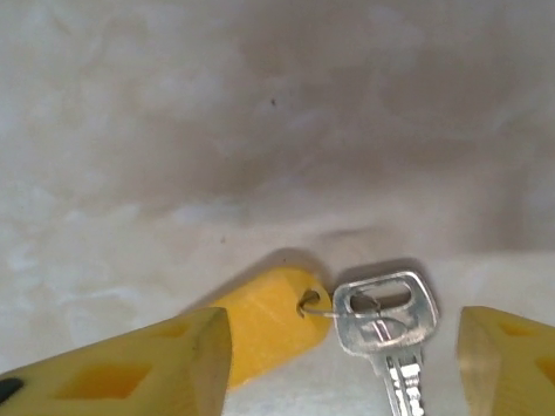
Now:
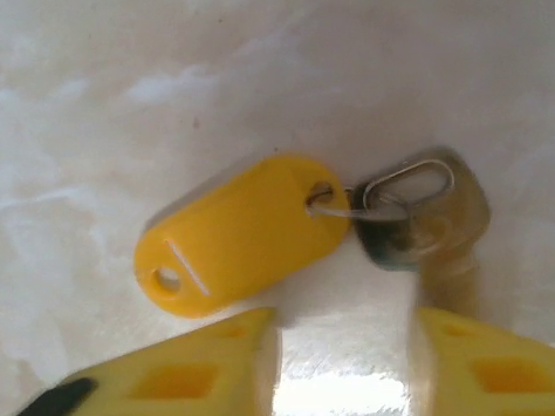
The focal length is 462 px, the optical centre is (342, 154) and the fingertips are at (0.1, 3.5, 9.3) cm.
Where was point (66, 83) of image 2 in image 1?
[123, 206]
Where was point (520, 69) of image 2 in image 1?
[467, 204]
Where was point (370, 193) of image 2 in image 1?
[349, 297]
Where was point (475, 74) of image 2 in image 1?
[434, 208]
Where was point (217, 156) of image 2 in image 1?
[237, 265]
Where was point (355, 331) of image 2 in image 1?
[346, 408]
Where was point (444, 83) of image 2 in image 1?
[409, 215]
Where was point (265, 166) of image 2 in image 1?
[270, 275]
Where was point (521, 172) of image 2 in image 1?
[472, 281]
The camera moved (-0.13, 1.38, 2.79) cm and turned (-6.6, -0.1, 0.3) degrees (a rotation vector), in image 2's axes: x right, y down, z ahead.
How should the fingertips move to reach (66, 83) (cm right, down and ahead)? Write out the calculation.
In image 1: (123, 206)
Lens distortion: small
With the camera's turn undone = (123, 206) rotated by (6.6, 0.1, -0.3) degrees = (126, 154)
Disparity in y = 154 − 83 = 71 px
Pixels from centre = 154 − 154 = 0 px
Depth = (focal length × move down − pixels from centre × move ahead) ÷ disparity = (462 × 1.38 − 0 × 2.79) ÷ 71 = (637.56 − 0) ÷ 71 = 637.56 ÷ 71 = 9.0 cm
Right of the camera = (x − centre x) × depth ÷ focal length = (66 − 342) × 9.0 ÷ 462 = -5.4 cm
Down from the camera = (y − centre y) × depth ÷ focal length = (83 − 154) × 9.0 ÷ 462 = -1.4 cm
From the fingertips = (right, down, depth) − fingertips = (-5.4, -1.4, 9.0) − (0.1, 3.5, 9.3) = (-5.5, -4.9, -0.3) cm
Between the fingers? no
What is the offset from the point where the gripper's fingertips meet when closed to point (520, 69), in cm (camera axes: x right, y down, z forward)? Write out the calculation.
In image 1: (467, 204)
Lens distortion: small
With the camera's turn undone = (467, 204) rotated by (6.6, 0.1, -0.3) degrees = (467, 150)
Disparity in y = 150 − 69 = 81 px
Pixels from centre = 150 − 154 = -4 px
Depth = (focal length × move down − pixels from centre × move ahead) ÷ disparity = (462 × 1.38 − (-4) × 2.79) ÷ 81 = (637.56 − (-11.16)) ÷ 81 = 648.72 ÷ 81 = 8.0 cm
Right of the camera = (x − centre x) × depth ÷ focal length = (520 − 342) × 8.0 ÷ 462 = 3.1 cm
Down from the camera = (y − centre y) × depth ÷ focal length = (69 − 154) × 8.0 ÷ 462 = -1.5 cm
From the fingertips = (right, down, depth) − fingertips = (3.1, -1.5, 8.0) − (0.1, 3.5, 9.3) = (3.0, -5.0, -1.3) cm
Between the fingers? no
